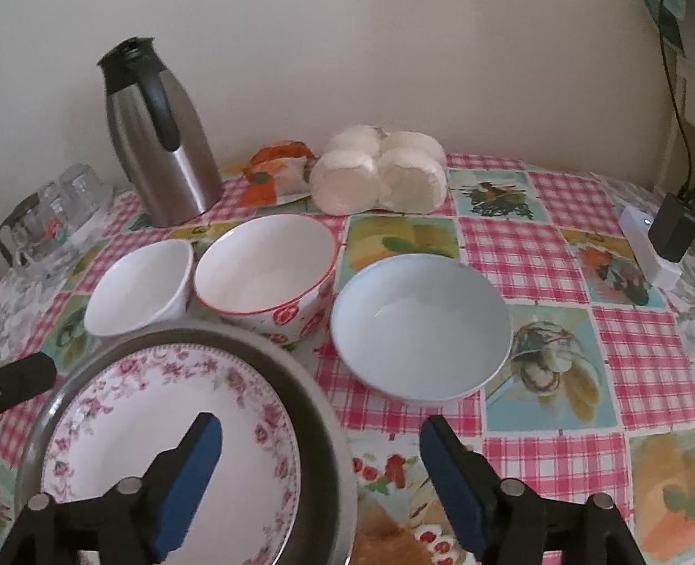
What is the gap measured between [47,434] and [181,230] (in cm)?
32.2

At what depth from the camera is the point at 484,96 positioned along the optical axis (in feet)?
1.46

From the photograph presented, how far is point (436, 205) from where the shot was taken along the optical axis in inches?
14.13

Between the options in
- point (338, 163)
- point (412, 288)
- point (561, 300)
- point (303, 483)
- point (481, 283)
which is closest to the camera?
point (303, 483)

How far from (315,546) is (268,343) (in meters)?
0.12

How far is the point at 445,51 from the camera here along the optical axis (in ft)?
1.33

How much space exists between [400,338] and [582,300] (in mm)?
193

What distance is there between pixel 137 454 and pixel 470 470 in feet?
0.69

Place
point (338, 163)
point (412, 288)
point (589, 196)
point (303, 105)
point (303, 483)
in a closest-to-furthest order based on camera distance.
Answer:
point (303, 483) → point (412, 288) → point (338, 163) → point (589, 196) → point (303, 105)

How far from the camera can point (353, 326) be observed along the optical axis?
0.733 feet

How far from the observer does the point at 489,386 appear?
0.22 meters

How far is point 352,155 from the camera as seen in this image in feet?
1.13

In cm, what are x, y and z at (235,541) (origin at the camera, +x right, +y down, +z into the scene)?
(-5.9, 14.0, 13.8)

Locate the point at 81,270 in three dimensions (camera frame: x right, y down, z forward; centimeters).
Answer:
(-39.4, -3.2, 39.6)

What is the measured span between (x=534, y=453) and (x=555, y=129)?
50.5 centimetres

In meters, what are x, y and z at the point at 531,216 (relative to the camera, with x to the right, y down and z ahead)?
(0.221, -0.085, 0.362)

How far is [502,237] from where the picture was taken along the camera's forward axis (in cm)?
33.3

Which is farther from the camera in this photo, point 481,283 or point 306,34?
point 306,34

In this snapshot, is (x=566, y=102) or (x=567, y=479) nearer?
(x=567, y=479)

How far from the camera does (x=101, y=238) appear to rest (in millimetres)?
456

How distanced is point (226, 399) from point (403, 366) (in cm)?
11.7

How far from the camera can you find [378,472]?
189mm
